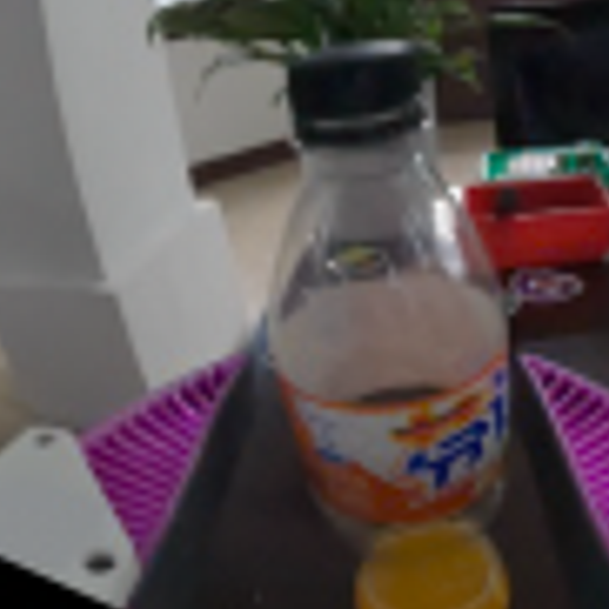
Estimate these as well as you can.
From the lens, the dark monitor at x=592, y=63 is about 89 centimetres away.
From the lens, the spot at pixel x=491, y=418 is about 15 centimetres away.
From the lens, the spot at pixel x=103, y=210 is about 126 centimetres away.
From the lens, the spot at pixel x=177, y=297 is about 152 centimetres away.
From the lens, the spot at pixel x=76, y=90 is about 113 centimetres away.
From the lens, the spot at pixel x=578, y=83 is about 92 centimetres away.
